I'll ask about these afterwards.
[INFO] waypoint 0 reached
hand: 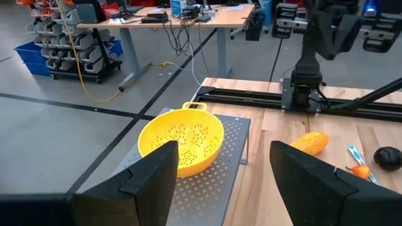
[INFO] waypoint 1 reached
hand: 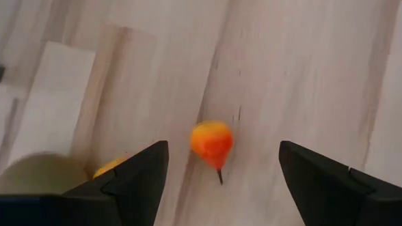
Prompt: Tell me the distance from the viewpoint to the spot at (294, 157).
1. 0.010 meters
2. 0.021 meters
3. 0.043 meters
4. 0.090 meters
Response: 4

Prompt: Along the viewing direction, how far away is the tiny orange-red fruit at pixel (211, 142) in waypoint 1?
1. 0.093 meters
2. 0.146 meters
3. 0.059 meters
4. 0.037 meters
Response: 2

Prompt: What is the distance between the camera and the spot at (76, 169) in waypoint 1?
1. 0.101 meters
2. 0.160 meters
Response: 2

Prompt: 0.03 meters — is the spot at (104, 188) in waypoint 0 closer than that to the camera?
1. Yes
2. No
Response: 2

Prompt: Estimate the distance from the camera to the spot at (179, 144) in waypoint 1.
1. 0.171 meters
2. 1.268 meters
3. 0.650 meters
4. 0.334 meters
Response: 1

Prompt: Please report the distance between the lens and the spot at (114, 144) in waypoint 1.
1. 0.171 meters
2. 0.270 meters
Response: 1

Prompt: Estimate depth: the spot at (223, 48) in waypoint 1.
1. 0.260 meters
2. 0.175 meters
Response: 2

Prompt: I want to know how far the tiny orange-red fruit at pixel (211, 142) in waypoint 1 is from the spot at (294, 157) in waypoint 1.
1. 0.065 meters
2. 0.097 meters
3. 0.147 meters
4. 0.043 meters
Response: 1

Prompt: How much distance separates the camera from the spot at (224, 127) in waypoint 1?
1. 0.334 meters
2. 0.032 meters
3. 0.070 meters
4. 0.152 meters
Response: 4

